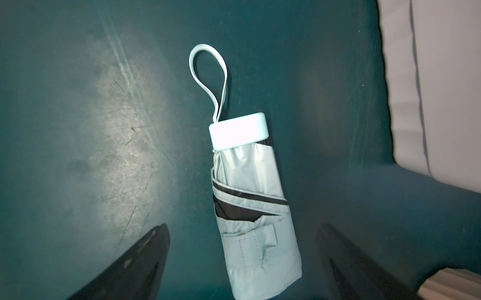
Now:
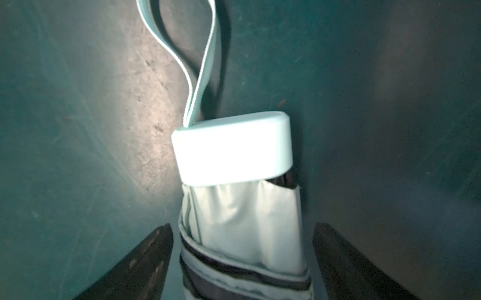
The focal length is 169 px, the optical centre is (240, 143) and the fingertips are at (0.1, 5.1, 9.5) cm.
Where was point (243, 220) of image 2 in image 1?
[248, 166]
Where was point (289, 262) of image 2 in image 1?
[275, 189]
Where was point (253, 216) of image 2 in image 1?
[253, 163]
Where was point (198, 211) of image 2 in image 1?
[225, 164]
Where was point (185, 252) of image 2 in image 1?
[219, 190]
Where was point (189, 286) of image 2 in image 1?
[222, 211]
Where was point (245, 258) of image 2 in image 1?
[251, 188]
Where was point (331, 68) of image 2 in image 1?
[280, 93]
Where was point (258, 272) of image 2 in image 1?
[259, 195]
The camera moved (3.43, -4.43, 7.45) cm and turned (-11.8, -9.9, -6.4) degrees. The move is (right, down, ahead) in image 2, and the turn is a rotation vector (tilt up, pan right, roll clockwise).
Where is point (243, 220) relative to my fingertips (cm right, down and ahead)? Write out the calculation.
In image 1: (248, 166)
Lens distortion: small
Without the rotation = (248, 166) rotated by (11.8, 9.9, 6.4) degrees = (277, 134)
Shift in y = 134 - 220 = -86 px
Pixels from centre = 134 - 143 = -9 px
Depth = (focal length * move down - pixels from centre * move ahead) / shift = (169 * (-4.43) - (-9) * 7.45) / (-86) = (-748.67 - (-67.05)) / (-86) = -681.62 / (-86) = 7.9 cm
Right of the camera ~ 0.2 cm
Down from the camera ~ 3.4 cm
Offset = (right, down, depth) - fingertips = (0.2, 3.4, 7.9) - (0.1, 5.1, 9.5) = (0.1, -1.7, -1.6) cm
Is that point where the fingertips would close? no
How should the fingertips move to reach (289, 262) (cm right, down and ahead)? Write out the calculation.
In image 1: (275, 189)
Lens distortion: small
Without the rotation = (275, 189) rotated by (11.8, 9.9, 6.4) degrees = (301, 160)
Shift in y = 160 - 262 = -102 px
Pixels from centre = 160 - 143 = 17 px
Depth = (focal length * move down - pixels from centre * move ahead) / shift = (169 * (-4.43) - 17 * 7.45) / (-102) = (-748.67 - 126.65) / (-102) = -875.32 / (-102) = 8.6 cm
Right of the camera ~ 2.5 cm
Down from the camera ~ 5.7 cm
Offset = (right, down, depth) - fingertips = (2.5, 5.7, 8.6) - (0.1, 5.1, 9.5) = (2.4, 0.6, -0.9) cm
Is that point where the fingertips would close? maybe
